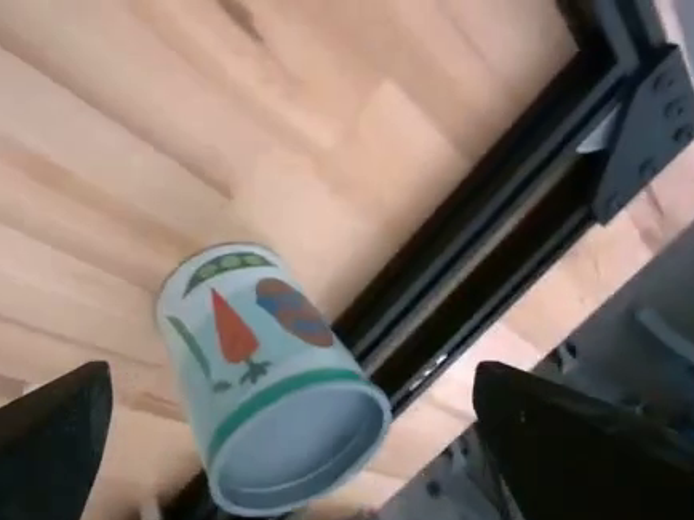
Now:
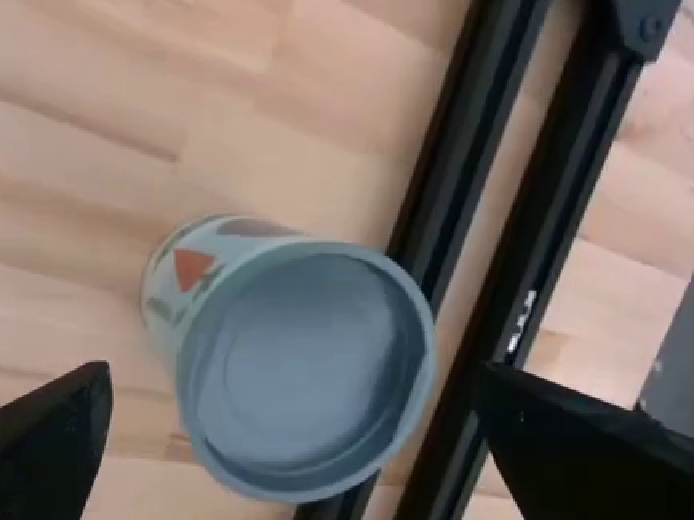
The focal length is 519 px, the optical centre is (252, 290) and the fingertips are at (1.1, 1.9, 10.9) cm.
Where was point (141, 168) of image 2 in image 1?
[199, 195]
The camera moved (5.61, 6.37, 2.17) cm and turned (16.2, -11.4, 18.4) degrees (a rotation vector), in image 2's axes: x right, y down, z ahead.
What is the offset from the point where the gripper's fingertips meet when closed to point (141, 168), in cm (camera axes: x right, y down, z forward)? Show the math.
Same point in image 1: (199, 195)
Lens distortion: small
With the camera's turn undone = (199, 195) rotated by (-16.2, 11.4, -18.4) degrees = (298, 346)
Parallax in y = 346 - 168 = 178 px
Pixels from centre = 346 - 290 = 56 px
Depth = (focal length * move down - pixels from centre * move ahead) / parallax = (519 * 6.37 - 56 * 2.17) / 178 = (3306.03 - 121.52) / 178 = 3184.51 / 178 = 17.9 cm
Right of the camera = (x - centre x) * depth / focal length = (141 - 252) * 17.9 / 519 = -3.8 cm
Down from the camera = (y - centre y) * depth / focal length = (168 - 290) * 17.9 / 519 = -4.2 cm
Offset = (right, down, depth) - fingertips = (-3.8, -4.2, 17.9) - (1.1, 1.9, 10.9) = (-4.9, -6.1, 7.0) cm
Would closing now pinch that exact spot? no
